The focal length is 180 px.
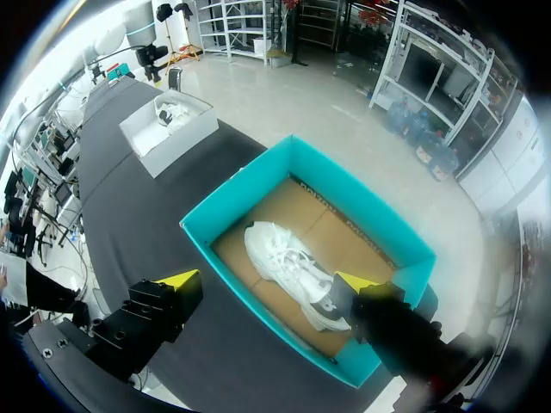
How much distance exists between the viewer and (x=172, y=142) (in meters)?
0.480

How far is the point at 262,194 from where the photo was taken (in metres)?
0.447

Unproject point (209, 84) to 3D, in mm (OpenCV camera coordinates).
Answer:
(-952, -1973, 2288)

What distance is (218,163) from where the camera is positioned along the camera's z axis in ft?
1.710

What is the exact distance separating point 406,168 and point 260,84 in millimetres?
2209

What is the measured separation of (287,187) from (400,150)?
1974 mm

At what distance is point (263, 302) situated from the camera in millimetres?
351

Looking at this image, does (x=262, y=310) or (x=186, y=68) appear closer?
(x=262, y=310)

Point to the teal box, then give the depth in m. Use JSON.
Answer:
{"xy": [232, 201], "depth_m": 0.360}

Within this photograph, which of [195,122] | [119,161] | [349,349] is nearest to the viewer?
[349,349]

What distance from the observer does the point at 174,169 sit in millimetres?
519

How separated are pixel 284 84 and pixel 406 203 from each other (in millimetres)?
2206

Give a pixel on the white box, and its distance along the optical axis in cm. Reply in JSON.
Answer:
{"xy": [167, 125], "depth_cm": 58.5}

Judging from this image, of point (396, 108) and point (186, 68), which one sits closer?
point (396, 108)

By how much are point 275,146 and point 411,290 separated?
1.289ft

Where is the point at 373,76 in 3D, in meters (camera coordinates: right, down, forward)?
(2.041, -2.611, 2.418)

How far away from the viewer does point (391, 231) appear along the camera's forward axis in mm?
310

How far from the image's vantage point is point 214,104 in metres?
1.984

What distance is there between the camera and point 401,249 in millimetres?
311
